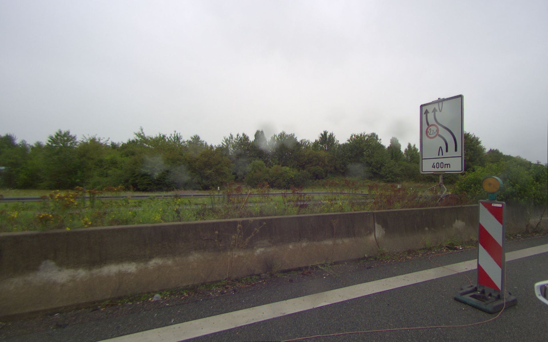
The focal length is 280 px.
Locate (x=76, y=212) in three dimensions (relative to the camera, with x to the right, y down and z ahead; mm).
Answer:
(-3027, 573, 4268)

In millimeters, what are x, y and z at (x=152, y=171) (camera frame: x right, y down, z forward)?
(-13868, -160, 31524)

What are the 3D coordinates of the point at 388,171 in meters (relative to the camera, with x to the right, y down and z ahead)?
(23.71, -0.36, 59.42)

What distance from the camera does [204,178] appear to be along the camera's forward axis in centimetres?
3535

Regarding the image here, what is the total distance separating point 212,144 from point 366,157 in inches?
1504

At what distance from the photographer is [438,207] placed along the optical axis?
630cm

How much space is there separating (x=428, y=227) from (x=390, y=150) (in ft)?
210

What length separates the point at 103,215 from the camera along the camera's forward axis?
14.2ft

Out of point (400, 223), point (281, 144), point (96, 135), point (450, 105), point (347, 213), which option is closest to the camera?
point (347, 213)

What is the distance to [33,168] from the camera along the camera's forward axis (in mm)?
36799

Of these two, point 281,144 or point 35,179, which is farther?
point 281,144

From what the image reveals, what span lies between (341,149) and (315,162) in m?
7.05

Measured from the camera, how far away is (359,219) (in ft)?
17.1

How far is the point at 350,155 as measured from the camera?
6288 centimetres

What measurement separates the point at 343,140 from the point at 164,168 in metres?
43.7

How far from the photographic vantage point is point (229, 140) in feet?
221

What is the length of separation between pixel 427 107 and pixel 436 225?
3841 millimetres

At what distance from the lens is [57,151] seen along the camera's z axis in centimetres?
3404

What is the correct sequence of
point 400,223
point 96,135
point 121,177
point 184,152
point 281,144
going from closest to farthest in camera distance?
point 400,223 → point 121,177 → point 184,152 → point 96,135 → point 281,144

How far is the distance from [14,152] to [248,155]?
40061mm

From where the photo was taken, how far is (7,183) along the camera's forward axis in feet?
121

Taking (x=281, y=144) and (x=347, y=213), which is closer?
(x=347, y=213)

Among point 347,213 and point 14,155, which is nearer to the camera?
point 347,213
